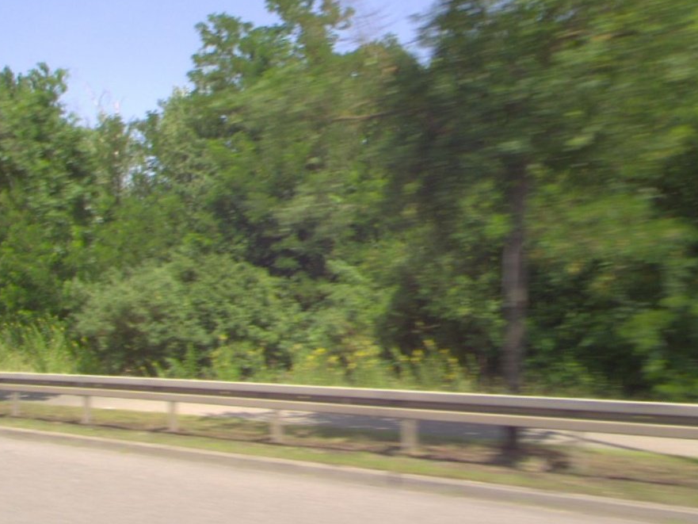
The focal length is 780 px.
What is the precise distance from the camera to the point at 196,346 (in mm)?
18945

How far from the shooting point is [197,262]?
2083 cm

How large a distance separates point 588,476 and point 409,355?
9.32 metres

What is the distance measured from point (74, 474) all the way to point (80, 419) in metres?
4.18

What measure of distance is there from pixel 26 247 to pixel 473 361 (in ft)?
58.9

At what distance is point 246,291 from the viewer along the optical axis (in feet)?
64.7

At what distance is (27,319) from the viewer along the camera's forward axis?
28839 mm

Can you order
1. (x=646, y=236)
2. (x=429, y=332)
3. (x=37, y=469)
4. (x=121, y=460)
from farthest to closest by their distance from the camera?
1. (x=429, y=332)
2. (x=646, y=236)
3. (x=121, y=460)
4. (x=37, y=469)

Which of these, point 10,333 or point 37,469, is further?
point 10,333

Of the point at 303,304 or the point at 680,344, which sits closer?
the point at 680,344

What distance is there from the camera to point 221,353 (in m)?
18.4

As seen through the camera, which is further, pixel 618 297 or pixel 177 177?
pixel 177 177

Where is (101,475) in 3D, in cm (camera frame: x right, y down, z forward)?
(-279, 231, 852)

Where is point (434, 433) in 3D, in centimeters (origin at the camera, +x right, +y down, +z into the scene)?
(119, 229, 1075)

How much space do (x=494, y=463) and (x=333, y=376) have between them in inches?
302

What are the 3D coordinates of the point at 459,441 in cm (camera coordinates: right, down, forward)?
(139, 218, 970)

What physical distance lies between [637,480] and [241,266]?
14.3m

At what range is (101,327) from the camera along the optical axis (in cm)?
1920

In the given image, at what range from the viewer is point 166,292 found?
62.0 feet

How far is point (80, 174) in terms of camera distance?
17209mm

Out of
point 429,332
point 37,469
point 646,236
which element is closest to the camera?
point 37,469

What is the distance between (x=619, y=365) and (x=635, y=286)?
1.57 metres

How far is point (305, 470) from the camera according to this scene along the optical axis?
851 centimetres
